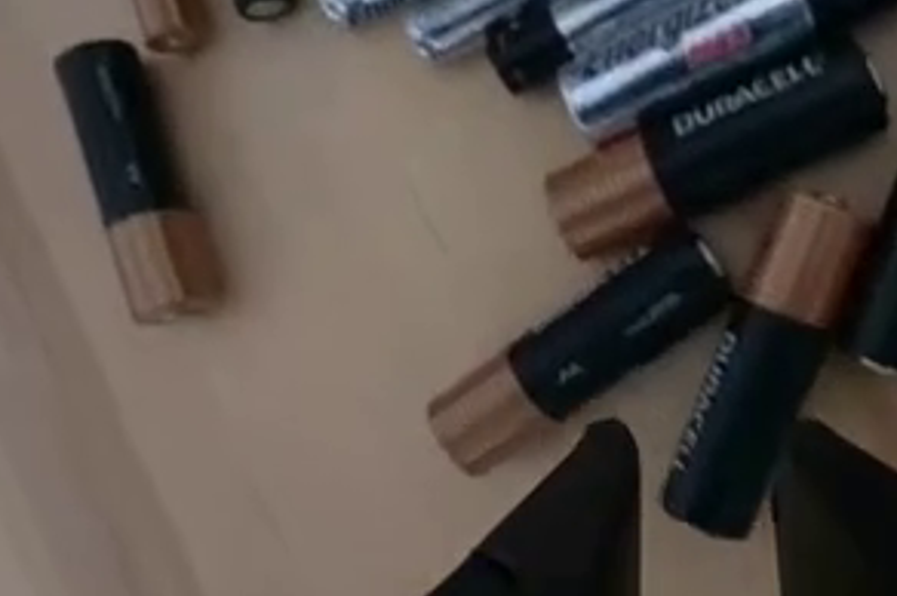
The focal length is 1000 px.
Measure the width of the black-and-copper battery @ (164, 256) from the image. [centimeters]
1.3 centimeters
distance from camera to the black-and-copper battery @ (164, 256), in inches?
6.4 inches
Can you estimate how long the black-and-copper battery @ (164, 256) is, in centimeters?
4.9 centimeters
